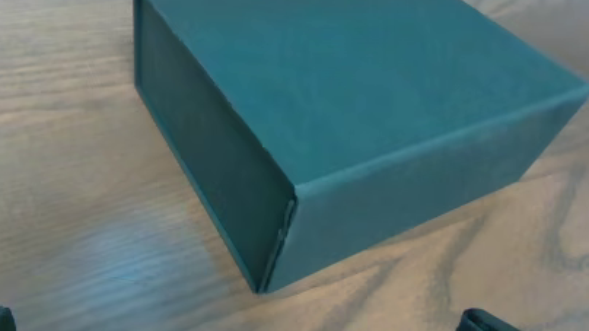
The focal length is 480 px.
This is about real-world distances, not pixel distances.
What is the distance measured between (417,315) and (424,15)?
17.9cm

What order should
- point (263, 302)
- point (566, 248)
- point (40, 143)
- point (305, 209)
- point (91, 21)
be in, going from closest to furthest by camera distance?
1. point (305, 209)
2. point (263, 302)
3. point (40, 143)
4. point (566, 248)
5. point (91, 21)

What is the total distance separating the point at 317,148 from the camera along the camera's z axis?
0.202 m

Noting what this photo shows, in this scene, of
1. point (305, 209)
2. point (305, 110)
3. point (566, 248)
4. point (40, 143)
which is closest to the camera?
point (305, 209)

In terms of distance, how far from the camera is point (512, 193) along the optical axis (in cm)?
34.5

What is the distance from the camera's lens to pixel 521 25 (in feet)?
1.739

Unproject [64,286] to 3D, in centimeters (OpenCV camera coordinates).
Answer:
(-11.3, 6.0, 22.1)

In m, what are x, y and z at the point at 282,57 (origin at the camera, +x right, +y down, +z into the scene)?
(-0.007, -0.055, 0.241)

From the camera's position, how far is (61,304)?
0.703ft

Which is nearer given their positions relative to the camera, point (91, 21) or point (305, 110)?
point (305, 110)

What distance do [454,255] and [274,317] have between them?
0.119 meters

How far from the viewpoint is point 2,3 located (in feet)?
1.196

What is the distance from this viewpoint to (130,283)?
0.230 meters

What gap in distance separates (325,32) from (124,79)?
0.156 meters

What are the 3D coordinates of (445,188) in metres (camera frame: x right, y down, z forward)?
(0.083, 0.013, 0.280)

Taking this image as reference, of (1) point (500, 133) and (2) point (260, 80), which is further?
(1) point (500, 133)

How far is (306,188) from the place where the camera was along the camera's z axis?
0.187 m

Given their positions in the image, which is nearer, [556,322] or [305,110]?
[305,110]

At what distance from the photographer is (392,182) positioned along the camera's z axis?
22.9 cm

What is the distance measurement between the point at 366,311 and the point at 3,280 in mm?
184

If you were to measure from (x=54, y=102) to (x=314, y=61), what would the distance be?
0.181 metres

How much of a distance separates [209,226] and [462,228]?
0.159 meters

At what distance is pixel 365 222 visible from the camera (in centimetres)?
24.6
